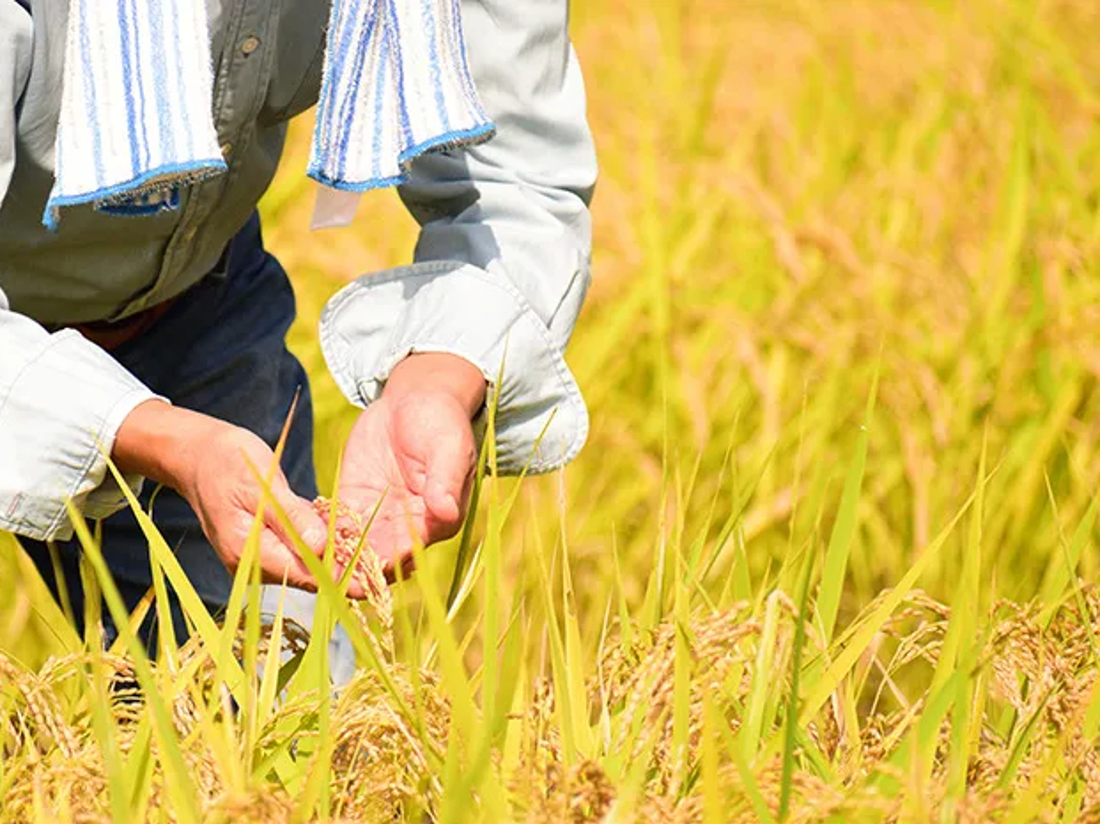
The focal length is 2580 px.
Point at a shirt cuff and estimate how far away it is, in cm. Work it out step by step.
Position in the image: (466, 335)
Endpoints: (339, 293), (587, 420)
Apparent size = √((587 − 339)² + (420 − 293)²) = 279 px
Real size ≈ 16.1 cm
Distance = focal length × real size ÷ apparent size = 2580 × 16.1 ÷ 279 = 148.9 cm
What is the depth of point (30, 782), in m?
1.30
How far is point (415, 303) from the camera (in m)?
1.48
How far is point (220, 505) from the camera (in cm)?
130.9
